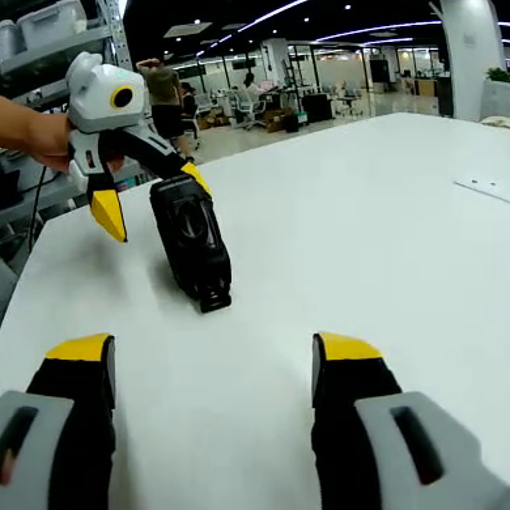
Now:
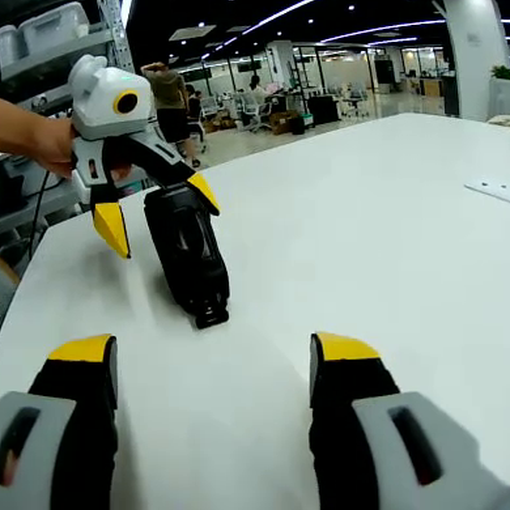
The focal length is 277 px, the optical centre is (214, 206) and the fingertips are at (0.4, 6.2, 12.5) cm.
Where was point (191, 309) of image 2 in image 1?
[195, 294]
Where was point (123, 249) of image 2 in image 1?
[122, 237]
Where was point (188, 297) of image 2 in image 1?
[192, 283]
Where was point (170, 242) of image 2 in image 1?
[175, 229]
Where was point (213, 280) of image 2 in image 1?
[216, 266]
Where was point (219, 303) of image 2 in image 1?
[223, 288]
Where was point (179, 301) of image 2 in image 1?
[183, 286]
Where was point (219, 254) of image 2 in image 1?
[221, 241]
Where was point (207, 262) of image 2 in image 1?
[210, 249]
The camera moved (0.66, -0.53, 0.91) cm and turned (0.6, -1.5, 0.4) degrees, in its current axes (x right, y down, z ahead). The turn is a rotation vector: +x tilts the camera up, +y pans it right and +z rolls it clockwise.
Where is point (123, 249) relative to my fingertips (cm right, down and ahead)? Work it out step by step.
In image 1: (122, 237)
Lens distortion: too large to triangulate
Estimated depth: about 21.3 cm
Right of the camera: about -7.4 cm
Down from the camera: about 3.4 cm
Offset = (right, down, depth) - fingertips = (-7.4, 3.4, 21.3) - (0.4, 6.2, 12.5) = (-7.8, -2.8, 8.8) cm
Is that point where the fingertips would close? no
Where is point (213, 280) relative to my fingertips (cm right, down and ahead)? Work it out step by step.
In image 1: (216, 266)
Lens distortion: too large to triangulate
Estimated depth: about 19.1 cm
Right of the camera = (x - centre x) * depth / focal length = (213 - 214) * 19.1 / 277 = -0.1 cm
Down from the camera = (y - centre y) * depth / focal length = (280 - 206) * 19.1 / 277 = 5.1 cm
Offset = (right, down, depth) - fingertips = (-0.1, 5.1, 19.1) - (0.4, 6.2, 12.5) = (-0.5, -1.1, 6.6) cm
Is that point where the fingertips would close? no
